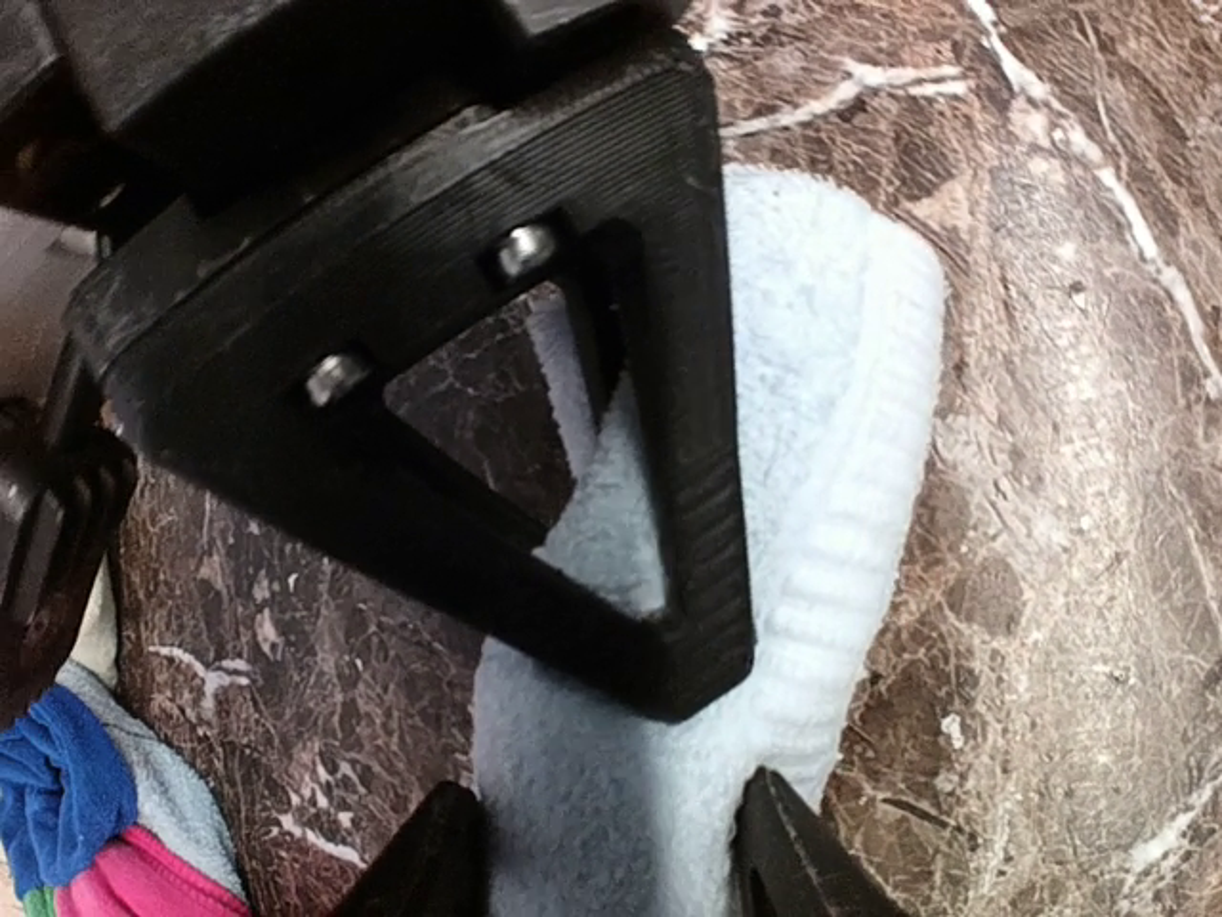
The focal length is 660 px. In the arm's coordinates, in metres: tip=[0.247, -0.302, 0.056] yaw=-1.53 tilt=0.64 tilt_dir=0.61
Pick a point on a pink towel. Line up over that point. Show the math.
Pink towel: at (134, 879)
Spot straight below the gripper: (610, 808)
Gap right in the image ≈ -0.190 m
Gap up in the image ≈ -0.088 m
Image right, in the arm's axes = (cos(yaw), sin(yaw)) = (cos(-1.53), sin(-1.53)) = (0.041, -0.999)
Image up, in the arm's axes = (-sin(yaw), cos(yaw)) = (0.999, 0.041)
Move = gap right × image right + gap up × image up = -0.190 × (0.041, -0.999) + (-0.088) × (0.999, 0.041) = (-0.096, 0.186) m
New position = tip + move = (0.247, -0.302) + (-0.096, 0.186) = (0.151, -0.116) m
Length of the move = √((-0.096)² + 0.186²) = 0.209 m
Already lined up (within 0.02 m)? 0.209 ≥ 0.02, so no
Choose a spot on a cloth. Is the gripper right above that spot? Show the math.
Cloth: at (65, 782)
Spot straight below the gripper: (610, 808)
Gap right in the image ≈ -0.221 m
Gap up in the image ≈ -0.056 m, after correcting for the viewing angle (in raw pixels, the point is above the landing spot)
Image right, in the arm's axes = (cos(yaw), sin(yaw)) = (cos(-1.53), sin(-1.53)) = (0.041, -0.999)
Image up, in the arm's axes = (-sin(yaw), cos(yaw)) = (0.999, 0.041)
Move = gap right × image right + gap up × image up = -0.221 × (0.041, -0.999) + (-0.056) × (0.999, 0.041) = (-0.065, 0.218) m
New position = tip + move = (0.247, -0.302) + (-0.065, 0.218) = (0.182, -0.084) m
Length of the move = √((-0.065)² + 0.218²) = 0.227 m
Lined up (within 0.02 m)? 0.227 ≥ 0.02, so no
